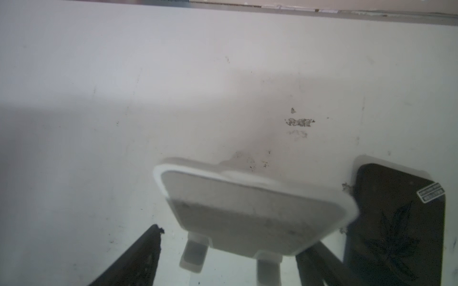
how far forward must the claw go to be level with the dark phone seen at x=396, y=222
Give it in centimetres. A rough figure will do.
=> 4cm along the approach axis.
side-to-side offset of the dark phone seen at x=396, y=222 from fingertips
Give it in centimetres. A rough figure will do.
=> 15cm to the right, roughly.
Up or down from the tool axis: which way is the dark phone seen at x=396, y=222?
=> It's down in the gripper's frame.
